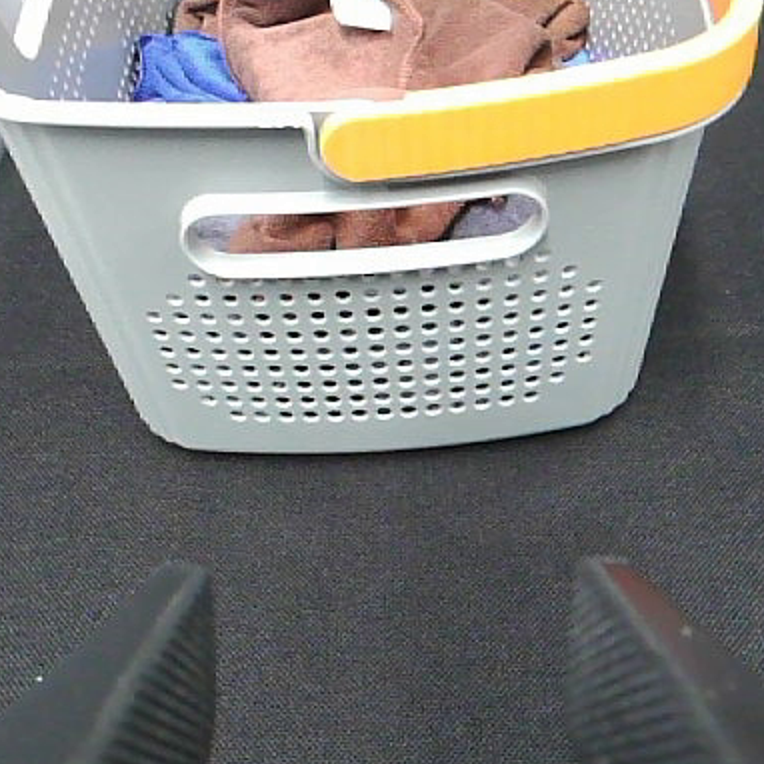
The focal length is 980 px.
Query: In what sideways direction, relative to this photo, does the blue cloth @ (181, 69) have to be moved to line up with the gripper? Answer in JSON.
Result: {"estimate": "right"}
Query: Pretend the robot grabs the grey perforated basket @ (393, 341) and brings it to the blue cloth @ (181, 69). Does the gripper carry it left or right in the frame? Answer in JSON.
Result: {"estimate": "left"}
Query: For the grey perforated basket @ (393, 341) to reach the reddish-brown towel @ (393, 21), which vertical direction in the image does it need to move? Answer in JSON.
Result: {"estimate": "up"}
